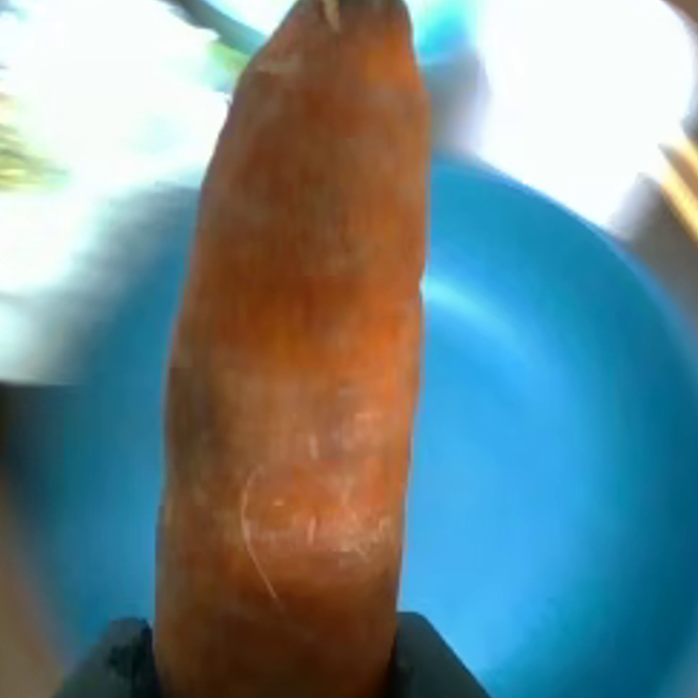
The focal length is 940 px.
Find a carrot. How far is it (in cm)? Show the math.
Location: (294, 349)
Edge pixels: (172, 370), (418, 387)
Size in pixels = √((418 - 172)² + (387 - 370)²) = 247 px
True size ≈ 2.0 cm
Depth = focal length · true size / size in pixels = 940 · 2.0 / 247 = 7.6 cm
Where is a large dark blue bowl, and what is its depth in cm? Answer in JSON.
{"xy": [575, 506], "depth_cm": 30.5}
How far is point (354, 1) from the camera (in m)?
0.07
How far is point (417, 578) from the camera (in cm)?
29.9
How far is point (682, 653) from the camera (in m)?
0.28
